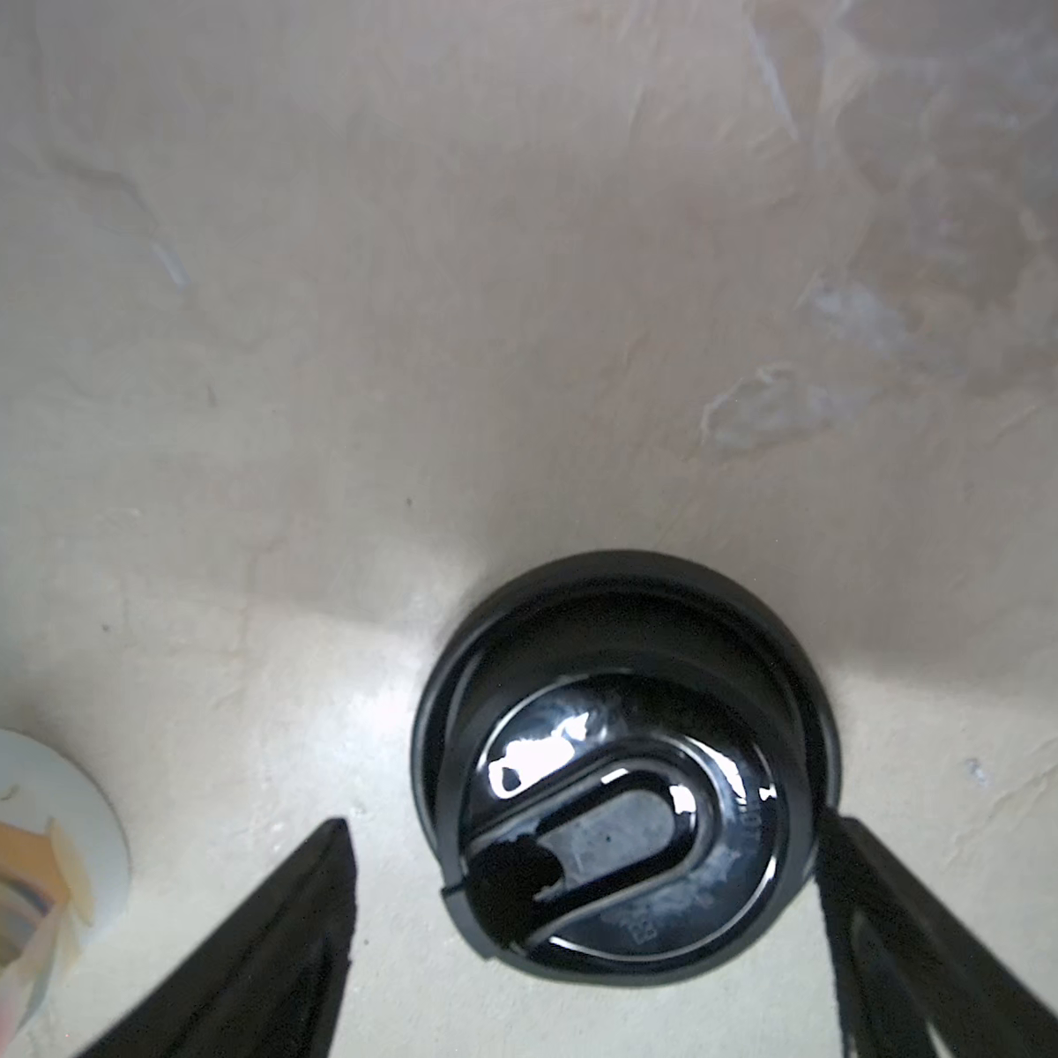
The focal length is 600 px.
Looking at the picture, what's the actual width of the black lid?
~3.6 inches
